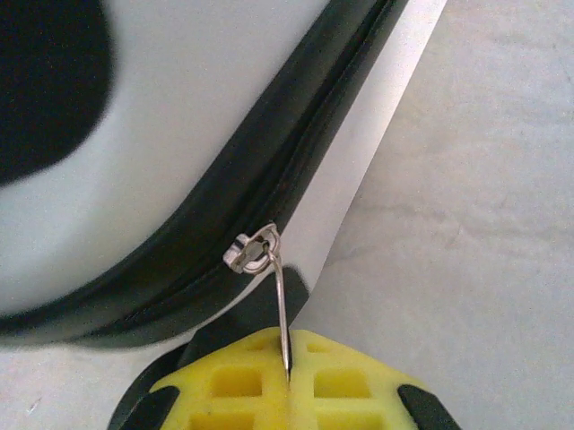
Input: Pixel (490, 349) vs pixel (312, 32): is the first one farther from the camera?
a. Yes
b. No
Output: a
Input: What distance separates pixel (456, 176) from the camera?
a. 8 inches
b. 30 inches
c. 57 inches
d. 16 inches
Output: a
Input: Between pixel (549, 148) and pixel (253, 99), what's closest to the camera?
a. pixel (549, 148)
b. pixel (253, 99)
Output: b
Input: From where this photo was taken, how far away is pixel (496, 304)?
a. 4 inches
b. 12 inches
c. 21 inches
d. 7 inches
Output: d
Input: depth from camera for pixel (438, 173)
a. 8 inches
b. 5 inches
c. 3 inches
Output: a
